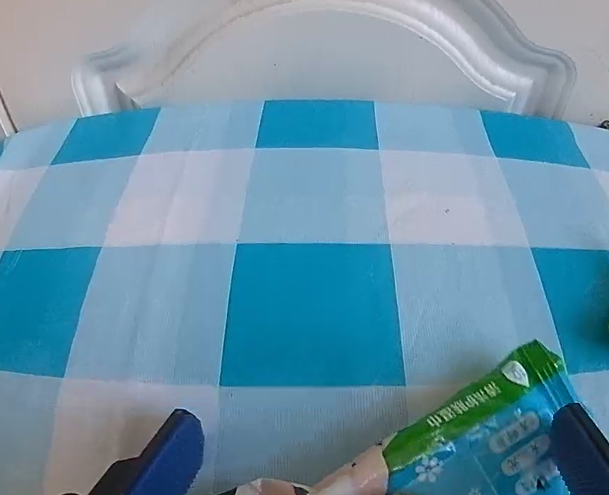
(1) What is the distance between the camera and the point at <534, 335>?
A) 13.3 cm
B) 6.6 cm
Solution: A)
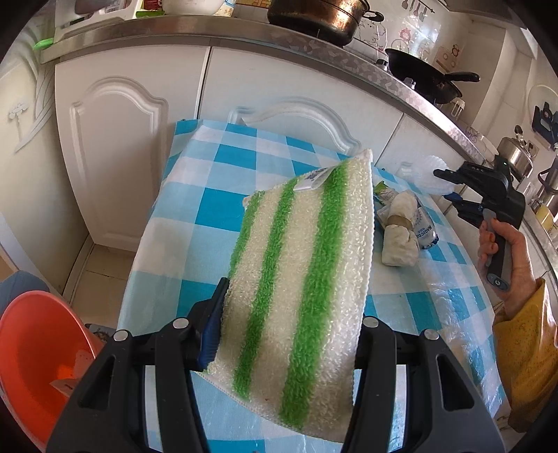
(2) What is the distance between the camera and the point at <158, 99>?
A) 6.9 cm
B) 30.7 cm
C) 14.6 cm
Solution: B)
